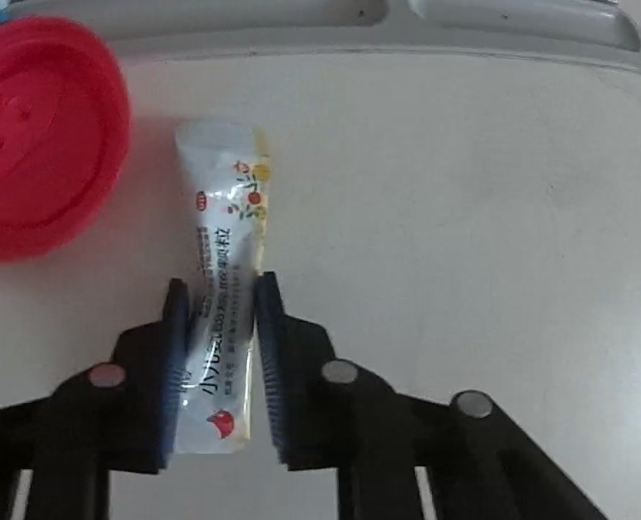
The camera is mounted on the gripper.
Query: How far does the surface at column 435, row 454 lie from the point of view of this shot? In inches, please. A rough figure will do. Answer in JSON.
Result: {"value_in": 3}
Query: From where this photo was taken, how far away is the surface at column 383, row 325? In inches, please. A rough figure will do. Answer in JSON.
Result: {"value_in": 6}
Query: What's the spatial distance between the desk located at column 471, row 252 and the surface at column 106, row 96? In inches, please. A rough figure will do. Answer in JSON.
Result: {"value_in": 5}
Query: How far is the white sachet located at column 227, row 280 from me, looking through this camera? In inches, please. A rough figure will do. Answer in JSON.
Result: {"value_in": 5}
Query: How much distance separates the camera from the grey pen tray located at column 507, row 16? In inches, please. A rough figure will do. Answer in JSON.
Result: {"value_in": 7}
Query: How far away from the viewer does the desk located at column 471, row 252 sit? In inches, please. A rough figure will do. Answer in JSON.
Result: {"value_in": 6}
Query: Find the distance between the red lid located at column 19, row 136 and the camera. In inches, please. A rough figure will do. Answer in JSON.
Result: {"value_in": 5}
